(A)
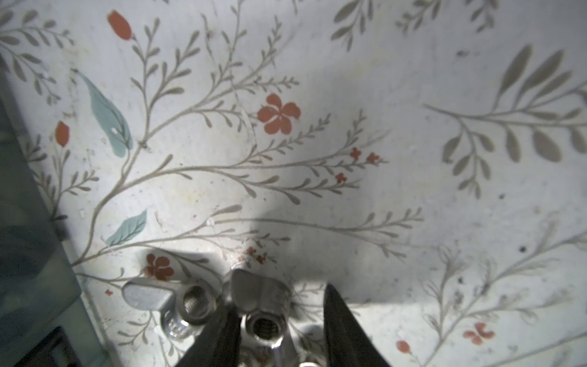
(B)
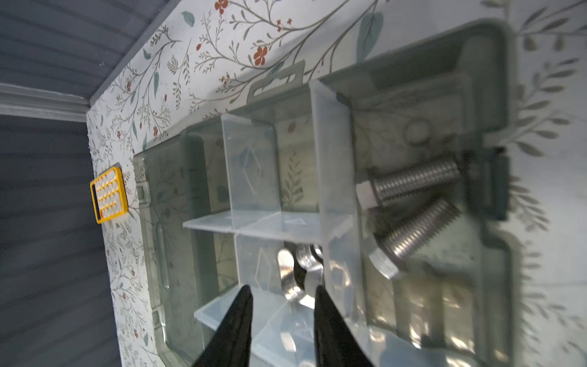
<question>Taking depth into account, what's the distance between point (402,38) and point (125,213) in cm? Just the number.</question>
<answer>49</answer>
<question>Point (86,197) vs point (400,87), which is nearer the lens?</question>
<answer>point (400,87)</answer>
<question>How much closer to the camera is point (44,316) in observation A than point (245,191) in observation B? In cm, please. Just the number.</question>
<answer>6</answer>
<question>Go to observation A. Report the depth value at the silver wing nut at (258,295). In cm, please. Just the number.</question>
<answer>9</answer>
